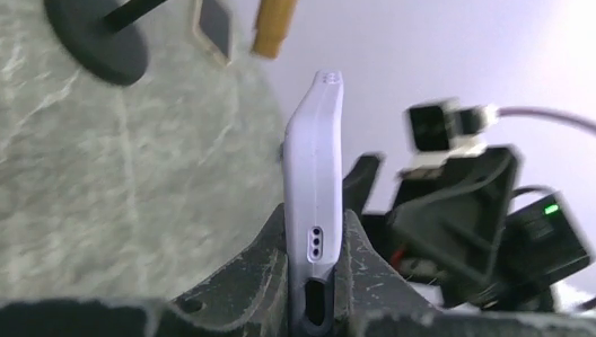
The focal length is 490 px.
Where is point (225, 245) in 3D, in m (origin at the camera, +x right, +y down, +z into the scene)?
(-0.074, 0.080, 0.519)

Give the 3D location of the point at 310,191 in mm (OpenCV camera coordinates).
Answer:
(3, 5, 102)

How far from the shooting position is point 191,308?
0.076 metres

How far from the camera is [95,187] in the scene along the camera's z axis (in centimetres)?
39.3

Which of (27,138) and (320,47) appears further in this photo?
(320,47)

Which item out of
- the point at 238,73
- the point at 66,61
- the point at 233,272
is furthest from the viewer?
the point at 238,73

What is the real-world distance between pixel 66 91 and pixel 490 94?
2.031 feet

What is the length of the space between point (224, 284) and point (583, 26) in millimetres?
816

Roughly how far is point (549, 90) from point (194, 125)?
1.808 ft

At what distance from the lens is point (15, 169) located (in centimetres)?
33.8

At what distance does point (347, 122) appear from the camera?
0.842 metres

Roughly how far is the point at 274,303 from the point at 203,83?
573mm

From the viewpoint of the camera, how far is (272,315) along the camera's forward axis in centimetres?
8.1

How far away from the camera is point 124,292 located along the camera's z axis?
374 mm

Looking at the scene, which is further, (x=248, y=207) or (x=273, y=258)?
(x=248, y=207)

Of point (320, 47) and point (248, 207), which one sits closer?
point (248, 207)

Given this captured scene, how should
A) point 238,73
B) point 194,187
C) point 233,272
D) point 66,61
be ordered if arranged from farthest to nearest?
point 238,73, point 194,187, point 66,61, point 233,272

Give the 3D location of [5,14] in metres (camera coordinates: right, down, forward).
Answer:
(-0.222, -0.118, 0.387)

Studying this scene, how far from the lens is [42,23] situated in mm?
418

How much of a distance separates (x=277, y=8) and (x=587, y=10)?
0.560 m

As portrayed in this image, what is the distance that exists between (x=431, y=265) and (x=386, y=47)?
0.562 m

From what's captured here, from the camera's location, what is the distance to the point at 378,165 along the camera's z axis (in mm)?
409

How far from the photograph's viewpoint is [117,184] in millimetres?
418
